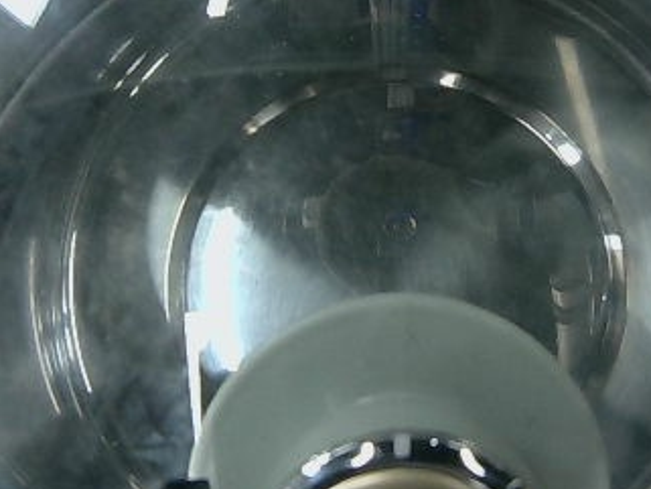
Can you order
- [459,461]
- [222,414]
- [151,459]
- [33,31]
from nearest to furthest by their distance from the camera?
[459,461] < [222,414] < [33,31] < [151,459]

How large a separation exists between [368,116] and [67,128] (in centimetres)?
8.5

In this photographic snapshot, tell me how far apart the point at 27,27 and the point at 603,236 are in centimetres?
16.8

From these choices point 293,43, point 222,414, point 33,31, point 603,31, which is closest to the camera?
point 222,414

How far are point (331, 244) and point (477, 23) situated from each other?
79mm

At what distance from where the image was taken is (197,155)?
0.269 metres

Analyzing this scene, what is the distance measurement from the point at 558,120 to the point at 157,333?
13.0 cm

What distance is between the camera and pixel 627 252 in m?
0.269

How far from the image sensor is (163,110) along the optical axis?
253 millimetres

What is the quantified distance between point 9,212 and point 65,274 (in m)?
0.035

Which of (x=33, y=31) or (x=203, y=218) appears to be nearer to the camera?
(x=33, y=31)

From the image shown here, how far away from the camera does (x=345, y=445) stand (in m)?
0.136

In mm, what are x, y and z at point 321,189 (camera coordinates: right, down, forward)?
(-1, -16, 278)

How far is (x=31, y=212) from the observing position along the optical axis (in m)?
0.235

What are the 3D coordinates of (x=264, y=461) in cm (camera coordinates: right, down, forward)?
(-0.9, 3.3, 14.8)

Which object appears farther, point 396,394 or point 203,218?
point 203,218

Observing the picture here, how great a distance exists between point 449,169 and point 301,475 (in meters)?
0.153

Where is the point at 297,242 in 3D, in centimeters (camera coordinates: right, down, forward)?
(-0.8, -0.1, 28.2)

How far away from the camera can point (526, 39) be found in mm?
246

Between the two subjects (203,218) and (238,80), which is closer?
(238,80)

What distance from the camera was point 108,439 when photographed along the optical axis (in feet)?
0.879

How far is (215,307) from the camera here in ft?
0.939

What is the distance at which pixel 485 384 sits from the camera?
147 mm
